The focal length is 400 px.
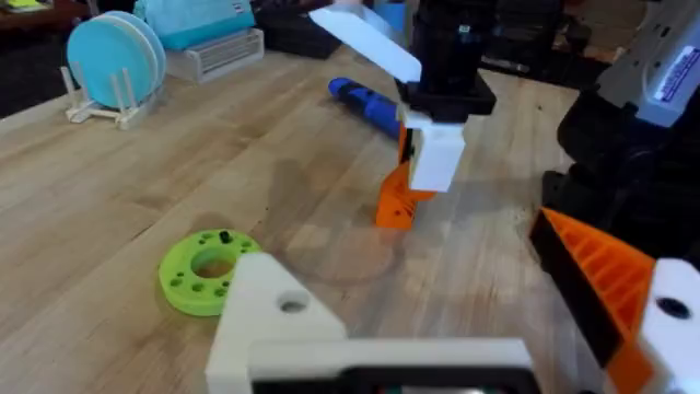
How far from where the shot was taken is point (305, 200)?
459 mm

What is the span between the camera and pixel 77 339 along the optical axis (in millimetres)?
301

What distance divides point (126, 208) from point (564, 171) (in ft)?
1.849

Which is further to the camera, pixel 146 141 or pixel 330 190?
pixel 146 141

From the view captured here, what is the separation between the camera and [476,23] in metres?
0.278

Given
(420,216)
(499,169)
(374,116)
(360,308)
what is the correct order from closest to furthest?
(360,308), (420,216), (499,169), (374,116)

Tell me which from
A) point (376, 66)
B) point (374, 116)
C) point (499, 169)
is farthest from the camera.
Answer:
point (376, 66)

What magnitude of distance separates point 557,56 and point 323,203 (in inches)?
61.42

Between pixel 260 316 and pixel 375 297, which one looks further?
pixel 375 297

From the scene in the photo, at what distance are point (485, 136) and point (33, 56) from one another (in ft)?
10.573

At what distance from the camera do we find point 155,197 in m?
0.438

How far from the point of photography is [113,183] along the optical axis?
1.474ft

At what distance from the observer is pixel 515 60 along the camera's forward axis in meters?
1.619

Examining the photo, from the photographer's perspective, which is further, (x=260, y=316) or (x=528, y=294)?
(x=528, y=294)

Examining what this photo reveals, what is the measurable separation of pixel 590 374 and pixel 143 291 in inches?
14.79

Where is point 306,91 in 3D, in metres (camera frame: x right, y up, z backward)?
(-0.070, 0.191, -0.695)

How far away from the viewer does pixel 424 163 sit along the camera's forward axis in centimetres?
32.1

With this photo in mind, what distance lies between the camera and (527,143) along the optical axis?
622mm

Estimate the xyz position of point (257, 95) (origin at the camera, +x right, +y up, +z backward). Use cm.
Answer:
(-14.9, 17.5, -66.4)

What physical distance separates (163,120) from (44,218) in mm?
220

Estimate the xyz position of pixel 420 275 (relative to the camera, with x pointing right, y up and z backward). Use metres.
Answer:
(0.071, -0.072, -0.386)

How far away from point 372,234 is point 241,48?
0.508 meters

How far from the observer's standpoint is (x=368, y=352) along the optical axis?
3.57 inches
